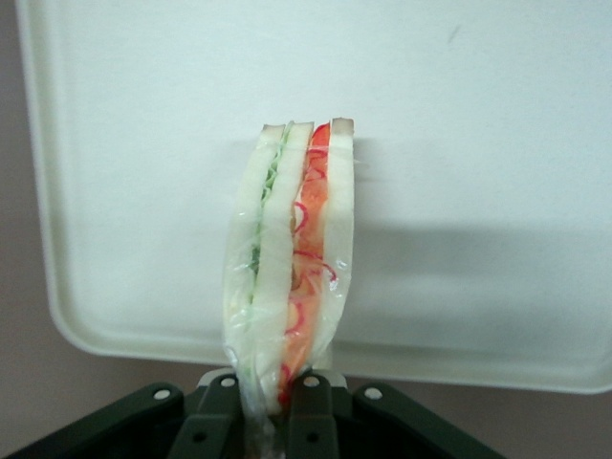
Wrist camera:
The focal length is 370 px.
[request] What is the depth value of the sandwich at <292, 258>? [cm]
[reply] approximately 13.4 cm
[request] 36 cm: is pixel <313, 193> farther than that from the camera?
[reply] no
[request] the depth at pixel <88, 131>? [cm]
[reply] approximately 22.7 cm
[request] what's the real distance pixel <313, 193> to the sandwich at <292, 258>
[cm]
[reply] approximately 2.9 cm
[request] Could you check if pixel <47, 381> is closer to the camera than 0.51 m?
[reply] yes
